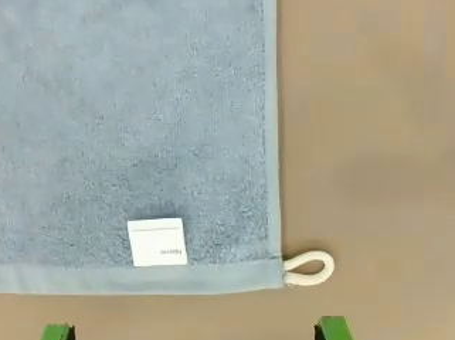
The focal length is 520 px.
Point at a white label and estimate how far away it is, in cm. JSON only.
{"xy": [158, 240], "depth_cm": 30.0}
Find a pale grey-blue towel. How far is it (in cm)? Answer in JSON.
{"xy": [31, 34], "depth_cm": 27.0}
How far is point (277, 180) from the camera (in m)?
0.288
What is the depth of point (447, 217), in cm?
29.0
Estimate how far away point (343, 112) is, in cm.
27.7
